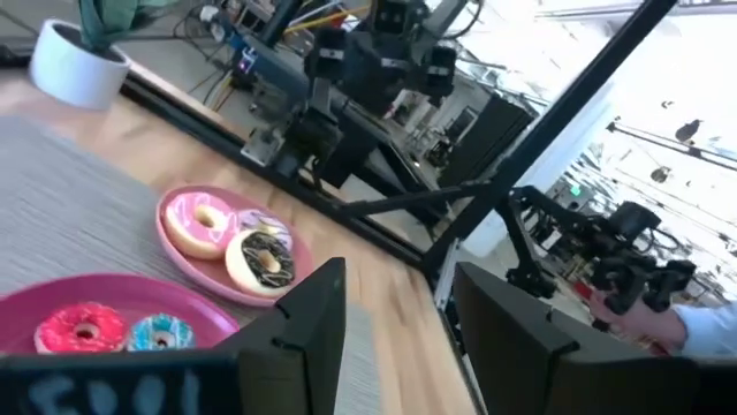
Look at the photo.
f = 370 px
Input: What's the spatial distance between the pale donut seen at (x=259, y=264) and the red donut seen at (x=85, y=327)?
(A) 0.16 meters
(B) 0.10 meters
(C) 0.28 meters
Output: (A)
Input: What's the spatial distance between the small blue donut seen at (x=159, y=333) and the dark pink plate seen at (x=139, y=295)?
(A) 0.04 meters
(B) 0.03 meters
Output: (A)
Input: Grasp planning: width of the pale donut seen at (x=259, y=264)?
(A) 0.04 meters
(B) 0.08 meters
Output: (B)
